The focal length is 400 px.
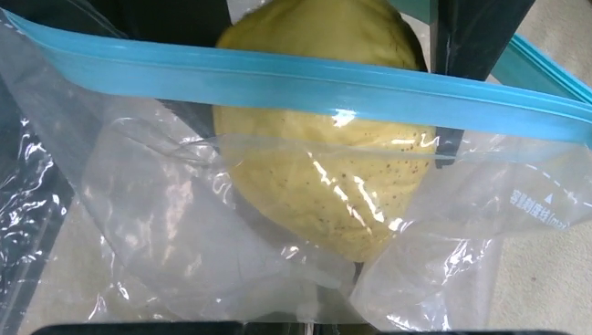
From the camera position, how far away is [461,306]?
172 mm

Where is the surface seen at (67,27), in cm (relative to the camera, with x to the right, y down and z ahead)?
(-4.4, -2.7, 8.0)

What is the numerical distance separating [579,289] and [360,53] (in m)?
0.16

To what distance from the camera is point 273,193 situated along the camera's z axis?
0.09m

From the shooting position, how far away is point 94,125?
0.18 meters

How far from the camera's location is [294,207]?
93 mm

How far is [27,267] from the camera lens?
0.604ft

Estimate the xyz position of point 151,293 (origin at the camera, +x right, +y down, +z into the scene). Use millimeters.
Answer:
(-66, 58, 181)

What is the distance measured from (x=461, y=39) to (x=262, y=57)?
4.0cm

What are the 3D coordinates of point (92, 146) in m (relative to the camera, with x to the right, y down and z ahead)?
(-0.091, -0.009, 0.182)

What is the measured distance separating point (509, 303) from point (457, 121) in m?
0.12

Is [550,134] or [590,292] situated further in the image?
[590,292]

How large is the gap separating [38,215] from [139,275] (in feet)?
0.17

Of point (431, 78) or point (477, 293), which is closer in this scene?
point (431, 78)

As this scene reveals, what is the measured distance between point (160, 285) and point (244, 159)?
0.12 metres

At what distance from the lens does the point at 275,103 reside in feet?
0.26

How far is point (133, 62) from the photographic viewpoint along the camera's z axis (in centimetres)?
7.8

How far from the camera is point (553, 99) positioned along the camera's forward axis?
8.8 cm

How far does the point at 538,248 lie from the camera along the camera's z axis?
0.550ft

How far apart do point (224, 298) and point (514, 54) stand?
5.71 inches

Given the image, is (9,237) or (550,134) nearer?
(550,134)
